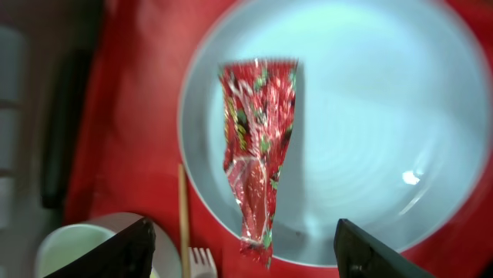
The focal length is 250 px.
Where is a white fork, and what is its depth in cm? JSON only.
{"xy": [202, 266], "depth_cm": 21.4}
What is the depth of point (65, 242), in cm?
19.9
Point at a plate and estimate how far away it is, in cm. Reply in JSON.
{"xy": [389, 150], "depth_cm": 16.1}
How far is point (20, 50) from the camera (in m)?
0.16
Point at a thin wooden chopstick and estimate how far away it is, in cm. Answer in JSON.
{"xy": [183, 243], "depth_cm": 21.1}
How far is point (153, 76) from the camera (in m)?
0.20
